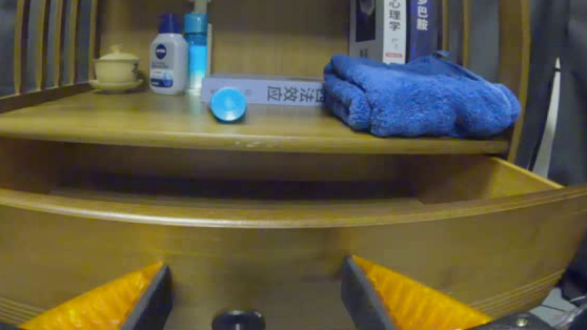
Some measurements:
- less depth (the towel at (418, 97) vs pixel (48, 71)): the towel at (418, 97)
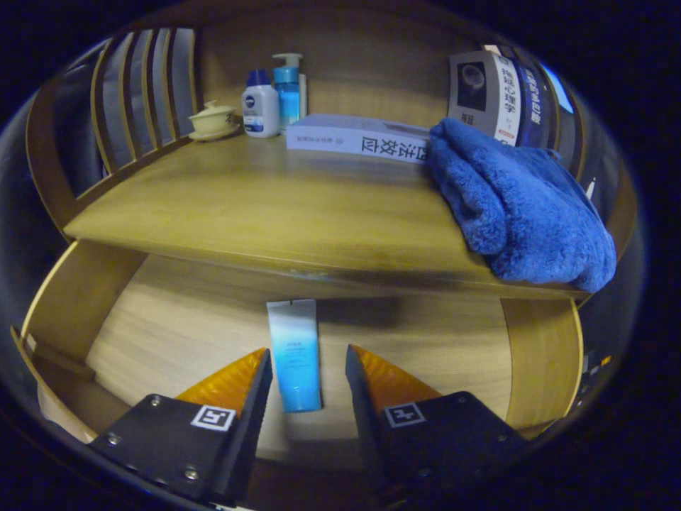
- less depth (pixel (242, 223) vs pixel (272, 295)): pixel (242, 223)
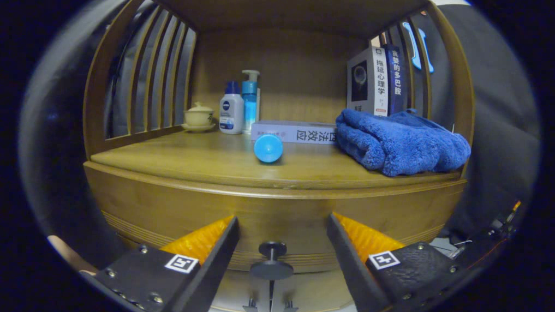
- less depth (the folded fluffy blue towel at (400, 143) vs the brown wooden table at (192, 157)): the folded fluffy blue towel
